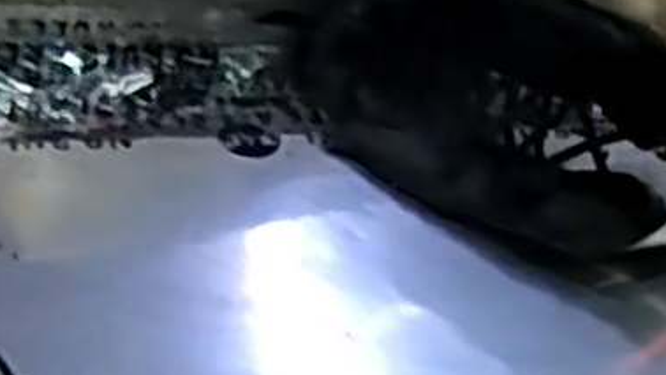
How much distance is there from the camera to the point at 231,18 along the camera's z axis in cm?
68.4

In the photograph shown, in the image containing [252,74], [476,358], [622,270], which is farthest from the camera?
[252,74]

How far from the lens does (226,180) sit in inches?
24.59

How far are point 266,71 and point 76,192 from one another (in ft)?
0.471

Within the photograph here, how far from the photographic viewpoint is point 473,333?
1.880ft

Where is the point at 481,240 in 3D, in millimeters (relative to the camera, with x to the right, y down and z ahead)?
(73, 26, 622)

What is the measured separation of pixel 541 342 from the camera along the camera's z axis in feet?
1.882

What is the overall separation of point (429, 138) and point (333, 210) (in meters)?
0.067

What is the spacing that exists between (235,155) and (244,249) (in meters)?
0.070

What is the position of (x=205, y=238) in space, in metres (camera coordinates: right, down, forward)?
(-0.061, 0.024, 0.596)

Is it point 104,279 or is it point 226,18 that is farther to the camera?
point 226,18

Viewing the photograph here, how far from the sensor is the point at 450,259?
61.2 centimetres

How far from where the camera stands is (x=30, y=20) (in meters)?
0.649

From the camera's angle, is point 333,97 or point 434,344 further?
point 333,97

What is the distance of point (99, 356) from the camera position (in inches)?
21.73

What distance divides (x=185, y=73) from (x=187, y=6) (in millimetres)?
36

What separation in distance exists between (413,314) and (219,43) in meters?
0.205

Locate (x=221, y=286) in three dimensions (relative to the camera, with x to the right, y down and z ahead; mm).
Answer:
(-52, 46, 577)

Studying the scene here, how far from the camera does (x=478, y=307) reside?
23.10 inches

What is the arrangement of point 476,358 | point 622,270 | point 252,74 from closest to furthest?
point 476,358, point 622,270, point 252,74

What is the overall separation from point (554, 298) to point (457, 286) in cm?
4.8

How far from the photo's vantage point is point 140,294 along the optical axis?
57.1cm

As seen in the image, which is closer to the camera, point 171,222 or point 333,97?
point 171,222
